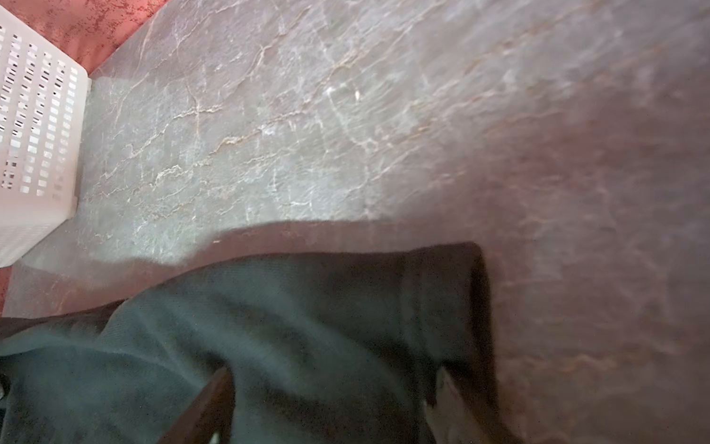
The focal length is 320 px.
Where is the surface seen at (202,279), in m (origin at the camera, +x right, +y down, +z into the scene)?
(-0.077, 0.027, 0.155)

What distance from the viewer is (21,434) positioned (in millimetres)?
227

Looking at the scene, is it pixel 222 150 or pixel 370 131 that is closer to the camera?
pixel 370 131

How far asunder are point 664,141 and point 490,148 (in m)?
0.040

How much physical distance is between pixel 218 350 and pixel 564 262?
137 millimetres

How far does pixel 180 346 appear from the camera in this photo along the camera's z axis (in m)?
0.152

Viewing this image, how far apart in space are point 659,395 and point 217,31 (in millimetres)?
273

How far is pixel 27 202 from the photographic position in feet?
0.999

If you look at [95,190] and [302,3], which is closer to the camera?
[302,3]

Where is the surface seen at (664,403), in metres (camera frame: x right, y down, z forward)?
(0.070, 0.038, 0.080)

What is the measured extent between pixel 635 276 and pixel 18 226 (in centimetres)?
47.9

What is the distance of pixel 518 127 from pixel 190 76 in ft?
0.761

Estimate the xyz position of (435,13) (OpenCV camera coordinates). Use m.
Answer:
(0.031, -0.076, 0.124)

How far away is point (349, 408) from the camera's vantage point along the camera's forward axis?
0.373 ft

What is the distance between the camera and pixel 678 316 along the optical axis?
0.081m

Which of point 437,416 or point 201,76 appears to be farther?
point 201,76

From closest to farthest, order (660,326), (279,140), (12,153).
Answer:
(660,326)
(279,140)
(12,153)

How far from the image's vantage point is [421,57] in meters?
0.125

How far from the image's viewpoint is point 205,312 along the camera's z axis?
0.148 meters

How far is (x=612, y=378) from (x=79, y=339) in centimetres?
26.0

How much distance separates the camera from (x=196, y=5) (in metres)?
0.242

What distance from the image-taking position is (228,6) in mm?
213

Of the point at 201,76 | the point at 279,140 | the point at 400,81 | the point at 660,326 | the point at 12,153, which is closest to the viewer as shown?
the point at 660,326
